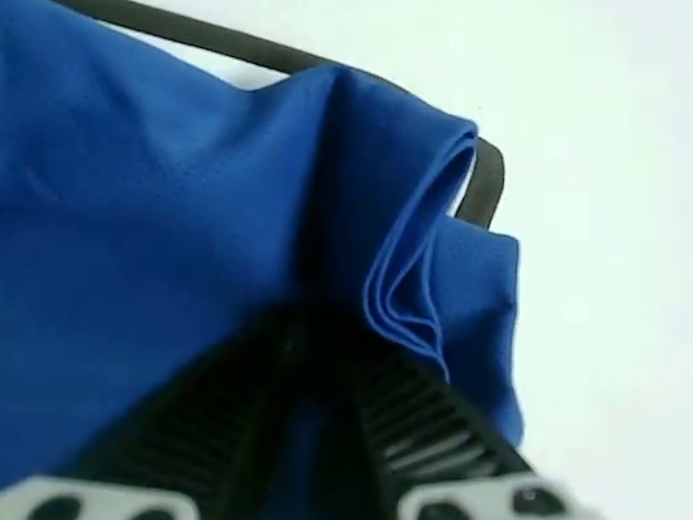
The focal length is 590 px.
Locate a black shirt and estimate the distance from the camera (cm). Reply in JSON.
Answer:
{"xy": [155, 188], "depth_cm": 12.1}

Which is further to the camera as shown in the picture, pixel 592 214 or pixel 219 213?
pixel 592 214

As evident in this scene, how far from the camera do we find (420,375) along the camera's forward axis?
0.11 metres

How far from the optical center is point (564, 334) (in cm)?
18.6

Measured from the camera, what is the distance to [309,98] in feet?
0.45

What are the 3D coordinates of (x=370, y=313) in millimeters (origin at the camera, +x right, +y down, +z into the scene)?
(5, 11, 120)

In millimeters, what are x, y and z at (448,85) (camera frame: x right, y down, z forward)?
(31, -52, 174)

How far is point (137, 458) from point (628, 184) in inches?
7.04

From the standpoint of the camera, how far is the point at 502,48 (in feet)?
0.60

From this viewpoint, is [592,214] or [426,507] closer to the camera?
[426,507]

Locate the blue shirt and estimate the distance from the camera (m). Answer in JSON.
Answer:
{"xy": [116, 187], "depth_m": 0.120}

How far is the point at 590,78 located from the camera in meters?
0.20

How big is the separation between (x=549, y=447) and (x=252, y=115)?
132 millimetres

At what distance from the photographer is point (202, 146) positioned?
12.6 cm

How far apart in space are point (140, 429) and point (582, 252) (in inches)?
5.89

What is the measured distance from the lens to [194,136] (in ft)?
0.41

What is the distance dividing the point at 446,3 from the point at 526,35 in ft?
0.10

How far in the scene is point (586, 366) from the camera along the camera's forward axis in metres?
0.19
